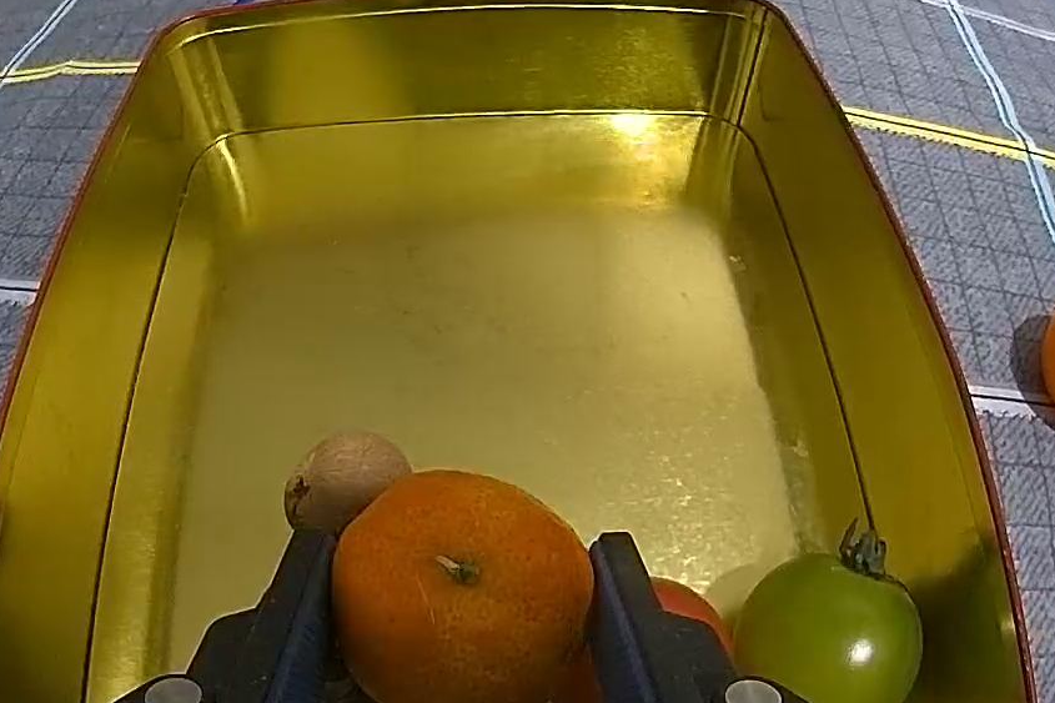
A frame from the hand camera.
If I drag the green tomato at pixel (x=830, y=643) straight away from the dimpled mandarin at pixel (x=462, y=602), which way does it move in the image, right or left?
[A] left
[B] right
B
Which is horizontally closer to the right edge of the image, the green tomato at pixel (x=830, y=643) or the dimpled mandarin at pixel (x=462, y=602)?
[A] the green tomato
[B] the dimpled mandarin
A
